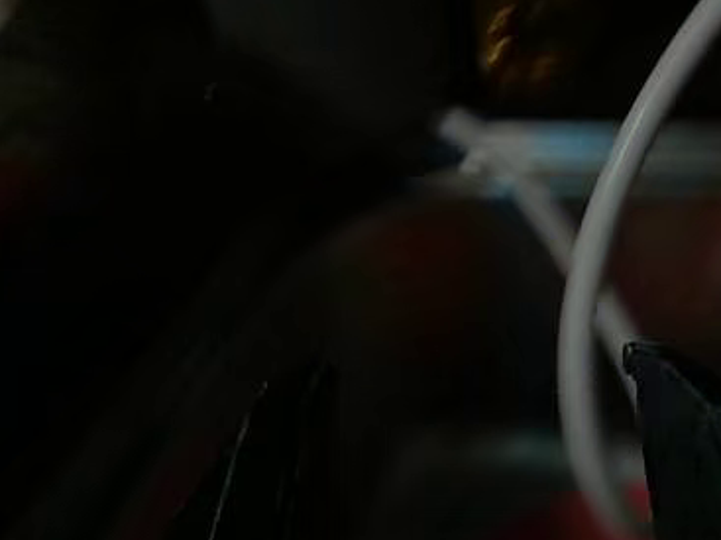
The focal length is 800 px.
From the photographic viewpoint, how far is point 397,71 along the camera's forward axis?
1.223 ft

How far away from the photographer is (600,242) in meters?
0.252

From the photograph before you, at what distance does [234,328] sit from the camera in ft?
1.158

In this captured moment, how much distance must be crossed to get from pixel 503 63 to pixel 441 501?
0.245 metres

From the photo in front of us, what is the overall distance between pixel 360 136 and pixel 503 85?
8.2cm

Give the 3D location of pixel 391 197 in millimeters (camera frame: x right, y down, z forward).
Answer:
(15, -37, 395)

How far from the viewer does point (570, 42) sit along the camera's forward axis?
0.391 m

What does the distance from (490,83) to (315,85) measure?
96 millimetres

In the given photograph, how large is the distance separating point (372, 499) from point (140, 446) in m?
0.176

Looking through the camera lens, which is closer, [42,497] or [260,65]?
[42,497]

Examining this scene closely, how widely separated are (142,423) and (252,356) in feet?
0.200

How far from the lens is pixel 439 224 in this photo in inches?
15.43

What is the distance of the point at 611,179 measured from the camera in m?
0.251

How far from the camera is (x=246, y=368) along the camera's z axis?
0.353 metres

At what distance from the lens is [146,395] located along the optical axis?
1.041 ft

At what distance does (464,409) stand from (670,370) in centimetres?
36.6

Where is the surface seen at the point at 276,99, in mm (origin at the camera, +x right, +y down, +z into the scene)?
(-41, -83, 386)

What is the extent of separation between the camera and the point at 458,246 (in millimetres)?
395

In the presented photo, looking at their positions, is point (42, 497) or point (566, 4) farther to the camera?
point (566, 4)

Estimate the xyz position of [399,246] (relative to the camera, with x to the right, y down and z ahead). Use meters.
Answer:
(0.019, -0.012, 0.397)

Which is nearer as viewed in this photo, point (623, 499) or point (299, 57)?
point (623, 499)
